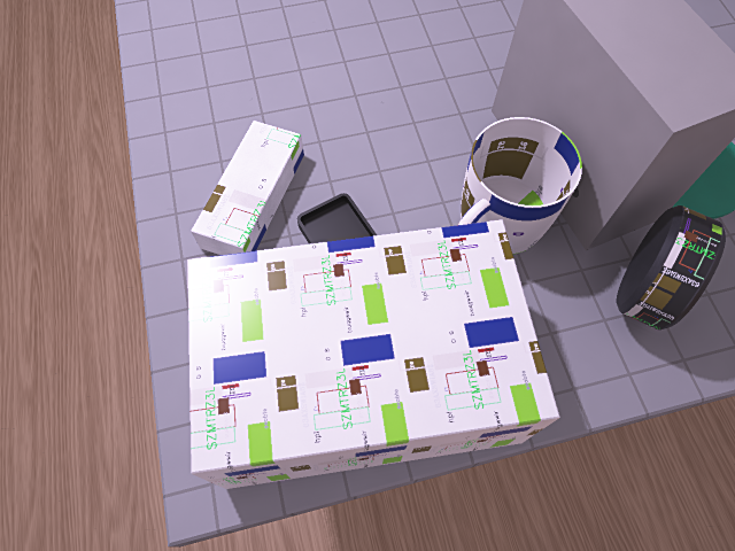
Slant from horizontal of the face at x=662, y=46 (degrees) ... 0
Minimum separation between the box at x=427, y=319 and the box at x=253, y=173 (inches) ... 1.4
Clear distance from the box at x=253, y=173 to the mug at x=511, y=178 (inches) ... 5.5
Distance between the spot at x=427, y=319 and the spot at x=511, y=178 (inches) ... 7.6
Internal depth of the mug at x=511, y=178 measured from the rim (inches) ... 2.8
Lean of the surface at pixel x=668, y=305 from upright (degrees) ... 23
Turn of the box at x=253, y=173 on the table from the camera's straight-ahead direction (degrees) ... 19
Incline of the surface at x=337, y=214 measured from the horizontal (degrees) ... 0
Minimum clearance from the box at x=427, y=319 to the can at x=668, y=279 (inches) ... 3.3
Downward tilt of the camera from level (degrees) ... 65
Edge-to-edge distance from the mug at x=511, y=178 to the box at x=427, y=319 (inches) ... 0.4
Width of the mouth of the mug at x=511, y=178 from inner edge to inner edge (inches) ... 2.9
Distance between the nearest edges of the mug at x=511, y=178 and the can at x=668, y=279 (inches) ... 2.6
